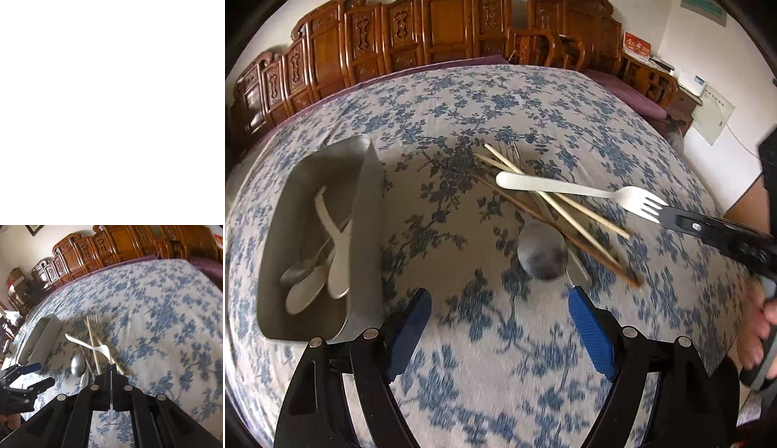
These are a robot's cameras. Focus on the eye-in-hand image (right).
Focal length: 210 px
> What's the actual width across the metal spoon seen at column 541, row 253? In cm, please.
4.3 centimetres
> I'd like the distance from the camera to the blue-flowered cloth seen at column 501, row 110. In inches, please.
Close to 12.1 inches.
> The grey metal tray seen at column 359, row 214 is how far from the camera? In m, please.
Roughly 0.134 metres.
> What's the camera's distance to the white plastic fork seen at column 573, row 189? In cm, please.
Looks like 16.6 centimetres.
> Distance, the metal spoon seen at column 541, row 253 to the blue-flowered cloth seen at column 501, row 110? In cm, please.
Close to 25.9 centimetres.
